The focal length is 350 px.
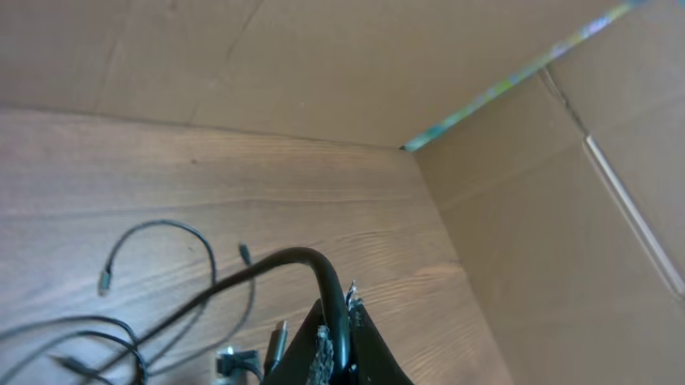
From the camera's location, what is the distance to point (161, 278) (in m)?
0.50

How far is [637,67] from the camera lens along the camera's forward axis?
30.26 inches

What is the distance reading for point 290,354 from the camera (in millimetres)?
63

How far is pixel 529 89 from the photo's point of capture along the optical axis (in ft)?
3.02

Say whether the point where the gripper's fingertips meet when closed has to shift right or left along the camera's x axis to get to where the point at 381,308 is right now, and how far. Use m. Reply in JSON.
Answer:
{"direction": "right", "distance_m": 0.083}

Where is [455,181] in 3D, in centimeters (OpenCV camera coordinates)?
(34.2, -3.6, 106.4)

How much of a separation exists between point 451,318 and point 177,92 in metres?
0.81

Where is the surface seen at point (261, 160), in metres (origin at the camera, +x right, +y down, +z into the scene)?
(-0.170, -0.067, 0.722)

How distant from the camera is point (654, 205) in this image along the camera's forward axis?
75.1 centimetres

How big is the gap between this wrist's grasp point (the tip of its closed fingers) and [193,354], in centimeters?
47.6

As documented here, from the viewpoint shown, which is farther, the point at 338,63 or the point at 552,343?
the point at 552,343

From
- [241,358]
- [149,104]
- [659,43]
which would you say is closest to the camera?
[241,358]

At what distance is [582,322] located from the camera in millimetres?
845

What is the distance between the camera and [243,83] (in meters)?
0.60

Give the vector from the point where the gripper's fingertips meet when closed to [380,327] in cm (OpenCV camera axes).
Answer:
(7.8, 24.8, 62.9)

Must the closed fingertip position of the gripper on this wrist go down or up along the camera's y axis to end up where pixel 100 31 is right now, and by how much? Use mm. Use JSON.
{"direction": "up", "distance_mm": 234}

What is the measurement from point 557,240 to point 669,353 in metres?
0.31

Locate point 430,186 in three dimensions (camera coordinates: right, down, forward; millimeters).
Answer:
(281, -21, 1123)

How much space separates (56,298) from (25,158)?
19.4 cm

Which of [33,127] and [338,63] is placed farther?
[338,63]

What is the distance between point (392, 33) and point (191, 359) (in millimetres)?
608

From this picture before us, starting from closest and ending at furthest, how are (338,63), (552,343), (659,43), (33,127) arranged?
(33,127), (338,63), (659,43), (552,343)

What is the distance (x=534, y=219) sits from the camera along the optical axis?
3.001ft

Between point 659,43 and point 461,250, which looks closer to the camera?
point 659,43

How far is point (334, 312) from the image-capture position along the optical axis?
80mm

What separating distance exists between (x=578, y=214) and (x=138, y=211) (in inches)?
37.19

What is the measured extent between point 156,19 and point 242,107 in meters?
0.23
